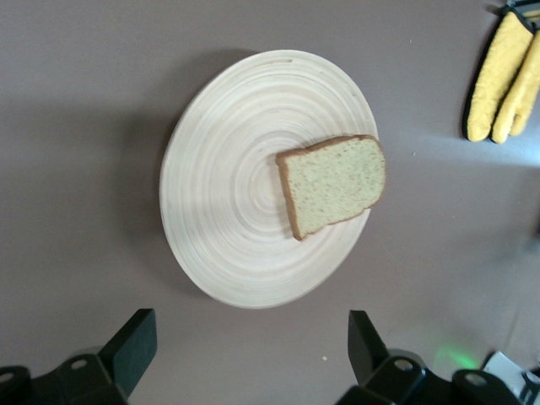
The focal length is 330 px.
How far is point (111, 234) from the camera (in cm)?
32.6
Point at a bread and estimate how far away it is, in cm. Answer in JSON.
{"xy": [332, 179], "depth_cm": 41.9}
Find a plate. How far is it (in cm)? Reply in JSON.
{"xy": [280, 100], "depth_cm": 36.8}
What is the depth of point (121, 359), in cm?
11.8
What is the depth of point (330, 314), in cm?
55.4
